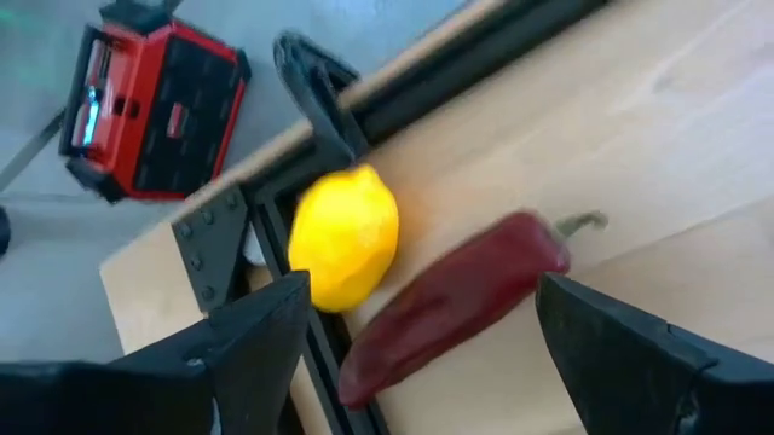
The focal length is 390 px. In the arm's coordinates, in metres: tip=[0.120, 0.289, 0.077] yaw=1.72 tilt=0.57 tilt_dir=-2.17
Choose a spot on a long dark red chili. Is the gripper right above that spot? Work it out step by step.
Long dark red chili: at (454, 302)
Spot straight below the gripper: (470, 272)
Gap right in the picture ≈ -0.006 m
Gap up in the picture ≈ -0.013 m
Picture right, in the arm's axes = (cos(yaw), sin(yaw)) = (cos(1.72), sin(1.72)) = (-0.149, 0.989)
Picture up, in the arm's axes = (-sin(yaw), cos(yaw)) = (-0.989, -0.149)
Move = gap right * picture right + gap up * picture up = -0.006 * (-0.149, 0.989) + (-0.013) * (-0.989, -0.149) = (0.014, -0.004) m
New position = tip + move = (0.120, 0.289) + (0.014, -0.004) = (0.134, 0.285) m
Length of the move = sqrt(0.014^2 + (-0.004)^2) = 0.015 m
Lined up (within 0.02 m)? 0.015 < 0.02, so yes
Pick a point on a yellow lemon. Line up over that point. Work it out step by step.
Yellow lemon: at (345, 238)
Spot straight below the gripper: (470, 272)
Gap right in the picture ≈ -0.050 m
Gap up in the picture ≈ 0.013 m
Picture right, in the arm's axes = (cos(yaw), sin(yaw)) = (cos(1.72), sin(1.72)) = (-0.149, 0.989)
Picture up, in the arm's axes = (-sin(yaw), cos(yaw)) = (-0.989, -0.149)
Move = gap right * picture right + gap up * picture up = -0.050 * (-0.149, 0.989) + 0.013 * (-0.989, -0.149) = (-0.005, -0.051) m
New position = tip + move = (0.120, 0.289) + (-0.005, -0.051) = (0.115, 0.238) m
Length of the move = sqrt((-0.005)^2 + (-0.051)^2) = 0.051 m
Lined up already (within 0.02 m)? 0.051 >= 0.02, so no
